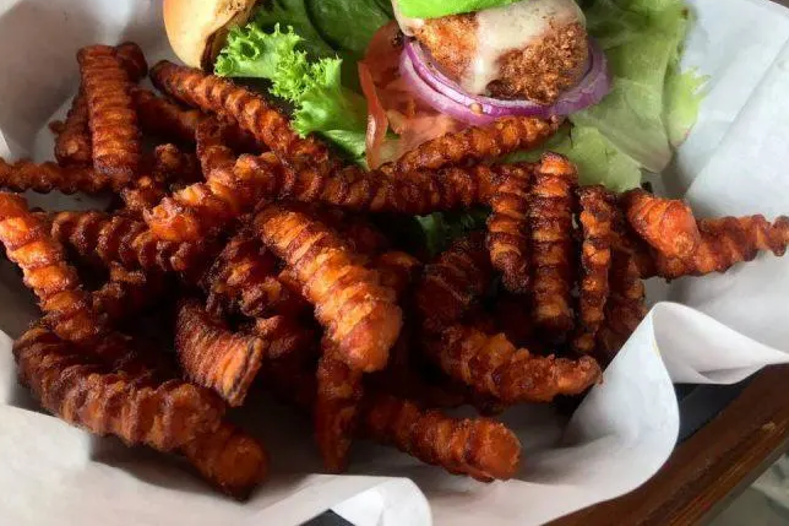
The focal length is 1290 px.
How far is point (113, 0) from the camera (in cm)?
52.4
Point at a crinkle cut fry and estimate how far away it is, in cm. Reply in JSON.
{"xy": [322, 190], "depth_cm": 40.3}
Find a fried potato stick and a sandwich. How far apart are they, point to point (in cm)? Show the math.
Fried potato stick: pixel (112, 396), depth ~ 34.5 cm
Sandwich: pixel (429, 1), depth ~ 45.7 cm
Difference across the image ~ 14.7 cm
Depth difference = 45.7 - 34.5 = 11.2 cm
Total distance = sqrt(difference across the image**2 + depth difference**2) = sqrt(14.7**2 + 11.2**2) = 18.5 cm
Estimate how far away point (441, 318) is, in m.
0.38
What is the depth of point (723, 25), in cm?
50.1
